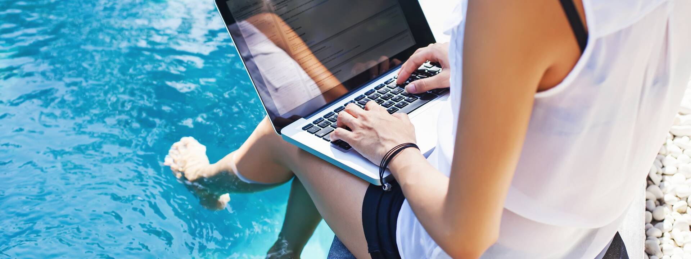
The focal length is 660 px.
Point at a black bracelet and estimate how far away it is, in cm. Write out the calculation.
Location: (388, 160)
Opposite edges: (379, 181), (403, 143)
Size in pixels = √((403 − 379)² + (181 − 143)²) = 45 px
Actual size ≈ 6.5 cm
Distance from the camera = focal length × actual size ÷ size in pixels = 660 × 6.5 ÷ 45 = 95.3 cm
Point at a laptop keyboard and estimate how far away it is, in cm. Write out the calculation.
Location: (382, 98)
Opposite edges: (310, 132), (440, 70)
Size in pixels = √((440 − 310)² + (132 − 70)²) = 144 px
Actual size ≈ 24.9 cm
Distance from the camera = focal length × actual size ÷ size in pixels = 660 × 24.9 ÷ 144 = 114.1 cm
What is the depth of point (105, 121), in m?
1.693
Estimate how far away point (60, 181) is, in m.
1.514
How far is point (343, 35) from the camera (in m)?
1.166
